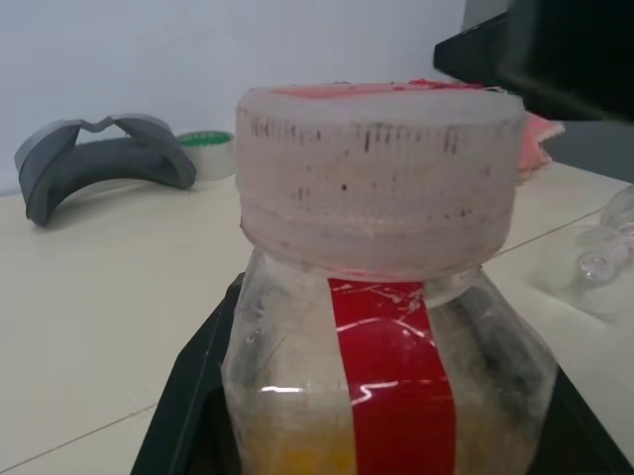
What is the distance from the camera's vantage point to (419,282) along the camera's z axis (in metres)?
0.061

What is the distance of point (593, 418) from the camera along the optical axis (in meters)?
0.062

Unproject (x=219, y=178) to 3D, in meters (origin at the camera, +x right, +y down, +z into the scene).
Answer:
(-0.128, -0.081, 0.514)

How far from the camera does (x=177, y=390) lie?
61 mm

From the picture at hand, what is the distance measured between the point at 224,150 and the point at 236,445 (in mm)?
482

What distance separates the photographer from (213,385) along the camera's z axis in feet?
0.198

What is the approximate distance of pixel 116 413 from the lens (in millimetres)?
218

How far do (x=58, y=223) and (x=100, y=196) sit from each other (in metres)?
0.069

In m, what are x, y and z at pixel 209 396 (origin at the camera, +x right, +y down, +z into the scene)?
(-0.016, 0.024, 0.060)

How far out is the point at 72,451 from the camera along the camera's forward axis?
0.653 ft

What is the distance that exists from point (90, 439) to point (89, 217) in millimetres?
279

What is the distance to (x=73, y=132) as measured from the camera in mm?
381

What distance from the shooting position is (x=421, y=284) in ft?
0.201

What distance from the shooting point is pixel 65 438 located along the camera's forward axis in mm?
205

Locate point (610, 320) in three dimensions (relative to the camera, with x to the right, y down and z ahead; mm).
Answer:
(217, 60, 285)

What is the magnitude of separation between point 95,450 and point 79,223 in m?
0.276
